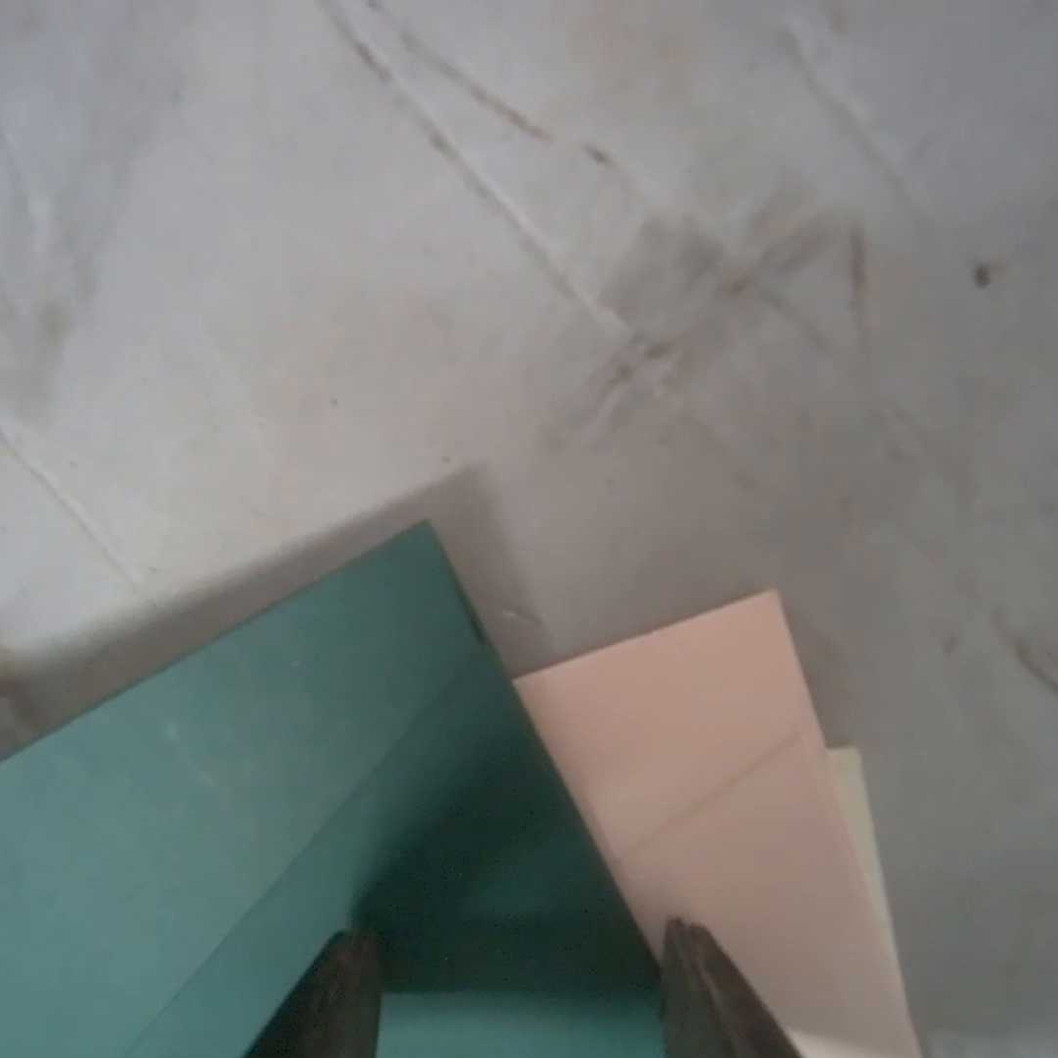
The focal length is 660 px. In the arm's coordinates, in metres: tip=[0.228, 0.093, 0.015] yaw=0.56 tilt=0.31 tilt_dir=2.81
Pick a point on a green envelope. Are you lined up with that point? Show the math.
Green envelope: pixel (204, 867)
Where the gripper would land: (523, 961)
Error right in the image ~ -0.046 m
Error up in the image ~ 0.012 m
Image right, in the arm's axes = (cos(yaw), sin(yaw)) = (cos(0.56), sin(0.56)) = (0.847, 0.531)
Image up, in the arm's axes = (-sin(yaw), cos(yaw)) = (-0.531, 0.847)
Move = error right * image right + error up * image up = -0.046 * (0.847, 0.531) + 0.012 * (-0.531, 0.847) = (-0.045, -0.014) m
Goal = tip + move = (0.228, 0.093) + (-0.045, -0.014) = (0.183, 0.079) m
Distance to move = sqrt((-0.045)**2 + (-0.014)**2) = 0.047 m
Lined up (within 0.02 m)? 0.047 >= 0.02, so no
